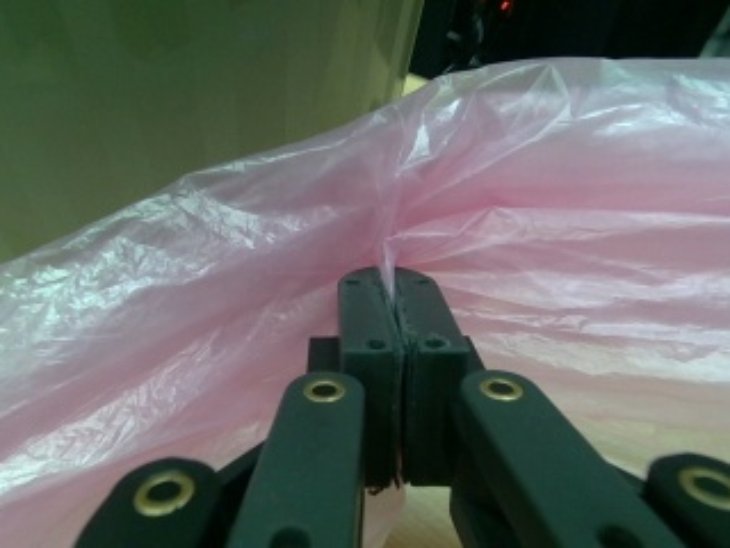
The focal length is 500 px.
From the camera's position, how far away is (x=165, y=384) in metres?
0.128

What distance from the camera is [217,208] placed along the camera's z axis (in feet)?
0.473

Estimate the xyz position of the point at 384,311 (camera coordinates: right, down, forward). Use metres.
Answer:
(0.003, 0.007, 0.091)

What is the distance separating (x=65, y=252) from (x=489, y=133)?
0.129 meters

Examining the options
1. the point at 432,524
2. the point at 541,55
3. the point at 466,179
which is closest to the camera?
the point at 466,179

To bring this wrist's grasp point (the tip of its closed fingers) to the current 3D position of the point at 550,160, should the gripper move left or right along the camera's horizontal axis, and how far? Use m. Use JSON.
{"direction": "right", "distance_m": 0.052}

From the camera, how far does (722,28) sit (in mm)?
1443

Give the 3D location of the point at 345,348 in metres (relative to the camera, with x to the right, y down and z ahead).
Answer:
(-0.003, 0.012, 0.079)

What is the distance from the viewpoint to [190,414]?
0.407ft

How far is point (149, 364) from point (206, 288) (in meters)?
0.025

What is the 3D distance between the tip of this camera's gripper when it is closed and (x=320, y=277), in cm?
3.8

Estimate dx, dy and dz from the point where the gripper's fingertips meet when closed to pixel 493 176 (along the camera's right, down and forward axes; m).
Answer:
(0.035, -0.035, 0.037)

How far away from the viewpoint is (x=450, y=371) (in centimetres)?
7.8

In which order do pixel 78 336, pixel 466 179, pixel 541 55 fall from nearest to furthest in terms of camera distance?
pixel 78 336
pixel 466 179
pixel 541 55

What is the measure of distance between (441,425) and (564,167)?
0.337ft

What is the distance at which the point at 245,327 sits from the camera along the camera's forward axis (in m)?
0.140

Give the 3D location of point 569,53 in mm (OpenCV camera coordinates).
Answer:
(635, -686, 1565)

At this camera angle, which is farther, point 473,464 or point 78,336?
point 78,336

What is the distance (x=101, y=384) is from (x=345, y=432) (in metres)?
0.091

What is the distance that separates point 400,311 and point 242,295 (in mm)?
64

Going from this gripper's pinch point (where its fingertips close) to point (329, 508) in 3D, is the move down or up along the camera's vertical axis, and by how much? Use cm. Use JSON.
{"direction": "down", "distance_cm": 1.8}

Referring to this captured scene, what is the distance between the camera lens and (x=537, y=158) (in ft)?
0.494

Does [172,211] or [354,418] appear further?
[172,211]

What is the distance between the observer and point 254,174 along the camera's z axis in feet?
0.472

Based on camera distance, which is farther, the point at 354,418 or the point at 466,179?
the point at 466,179

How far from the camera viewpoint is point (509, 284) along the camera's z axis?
0.463 feet
